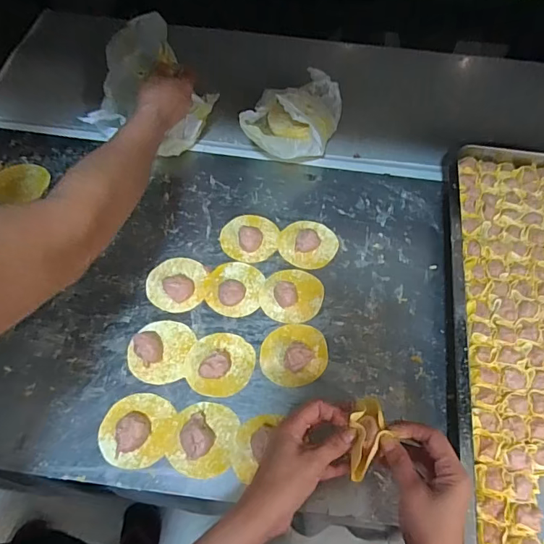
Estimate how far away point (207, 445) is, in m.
0.47
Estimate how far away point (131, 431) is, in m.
0.48
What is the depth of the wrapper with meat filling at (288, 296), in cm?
57.5
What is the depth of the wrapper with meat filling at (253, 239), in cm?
62.0
